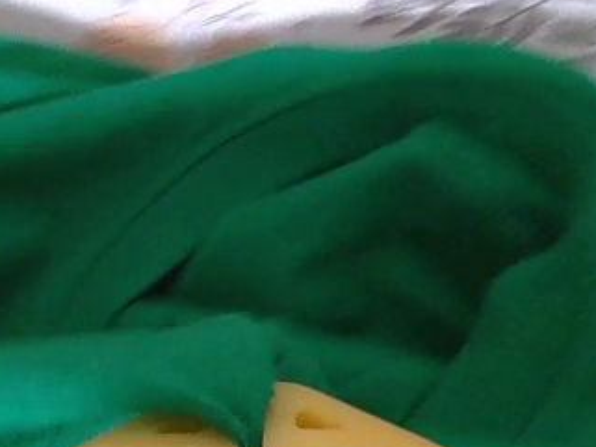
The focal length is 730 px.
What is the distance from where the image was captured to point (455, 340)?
0.543 feet

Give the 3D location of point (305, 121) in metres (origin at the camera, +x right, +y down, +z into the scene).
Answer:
(0.002, -0.025, 0.177)

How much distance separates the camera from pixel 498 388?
148 millimetres

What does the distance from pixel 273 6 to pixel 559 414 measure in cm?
13.3

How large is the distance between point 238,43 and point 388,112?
0.063 metres

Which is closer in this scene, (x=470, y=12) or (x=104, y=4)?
(x=470, y=12)

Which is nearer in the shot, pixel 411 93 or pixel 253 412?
pixel 253 412

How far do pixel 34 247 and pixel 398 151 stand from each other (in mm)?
94

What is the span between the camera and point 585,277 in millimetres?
145

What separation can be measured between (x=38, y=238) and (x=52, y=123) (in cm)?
3.0

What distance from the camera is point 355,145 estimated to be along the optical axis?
0.176 meters

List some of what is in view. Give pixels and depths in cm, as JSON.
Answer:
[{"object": "t-shirt", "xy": [194, 243], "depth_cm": 17.6}]

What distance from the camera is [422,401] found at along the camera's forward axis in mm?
153

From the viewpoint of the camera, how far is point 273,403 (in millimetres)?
87

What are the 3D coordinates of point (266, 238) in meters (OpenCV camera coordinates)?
(-0.008, 0.003, 0.169)

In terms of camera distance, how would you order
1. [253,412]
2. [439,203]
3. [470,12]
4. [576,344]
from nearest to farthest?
[253,412]
[576,344]
[439,203]
[470,12]

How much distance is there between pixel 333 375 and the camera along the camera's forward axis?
0.516ft

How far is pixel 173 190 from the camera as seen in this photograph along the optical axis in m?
0.180
